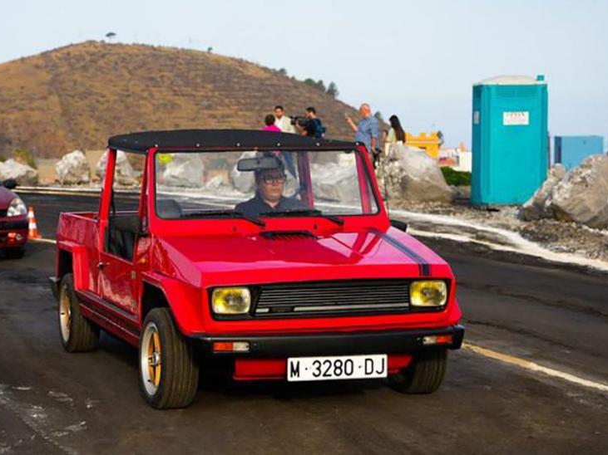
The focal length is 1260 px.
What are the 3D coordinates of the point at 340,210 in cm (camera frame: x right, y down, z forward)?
(25, -12, 868)

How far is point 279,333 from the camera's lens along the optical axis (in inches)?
283

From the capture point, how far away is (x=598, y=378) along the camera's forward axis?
871 centimetres

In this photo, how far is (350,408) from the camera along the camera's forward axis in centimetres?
769

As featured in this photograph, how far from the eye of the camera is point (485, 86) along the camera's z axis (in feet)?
86.9

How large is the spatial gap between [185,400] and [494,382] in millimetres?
2246

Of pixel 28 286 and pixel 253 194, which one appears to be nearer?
pixel 253 194

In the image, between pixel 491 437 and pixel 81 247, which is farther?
pixel 81 247

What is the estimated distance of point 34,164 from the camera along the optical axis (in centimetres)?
6310

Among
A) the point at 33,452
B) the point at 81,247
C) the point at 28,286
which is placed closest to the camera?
the point at 33,452

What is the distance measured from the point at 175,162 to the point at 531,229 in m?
13.5

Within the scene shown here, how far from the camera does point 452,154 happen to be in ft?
247

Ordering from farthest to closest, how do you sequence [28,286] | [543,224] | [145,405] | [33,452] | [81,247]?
[543,224]
[28,286]
[81,247]
[145,405]
[33,452]

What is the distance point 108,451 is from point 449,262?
11.0m

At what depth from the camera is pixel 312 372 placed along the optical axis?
7254 mm

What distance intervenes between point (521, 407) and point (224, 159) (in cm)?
267

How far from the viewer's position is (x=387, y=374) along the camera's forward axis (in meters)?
7.50

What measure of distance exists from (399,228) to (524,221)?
15.3 metres

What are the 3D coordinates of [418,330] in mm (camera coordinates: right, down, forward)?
(665, 597, 7409)

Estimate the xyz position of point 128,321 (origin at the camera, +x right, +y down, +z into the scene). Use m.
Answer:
(-1.15, 0.62, 8.25)

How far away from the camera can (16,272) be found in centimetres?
1570

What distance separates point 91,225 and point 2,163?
3563 centimetres
